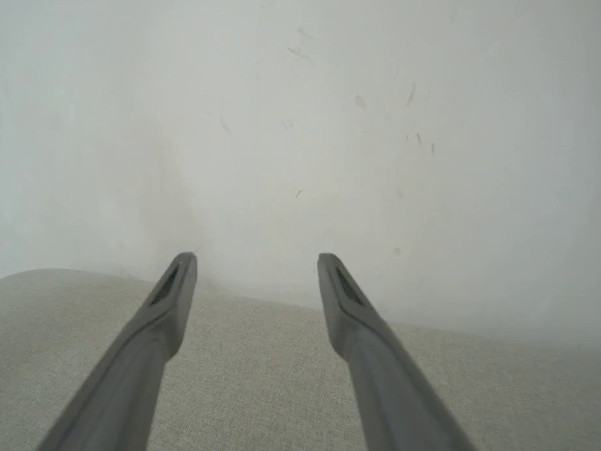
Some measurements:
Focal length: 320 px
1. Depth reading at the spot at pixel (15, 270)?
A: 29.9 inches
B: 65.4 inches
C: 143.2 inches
A
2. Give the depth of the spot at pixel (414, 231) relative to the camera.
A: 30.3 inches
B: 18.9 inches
B
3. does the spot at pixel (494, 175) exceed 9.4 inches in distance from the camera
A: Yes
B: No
A
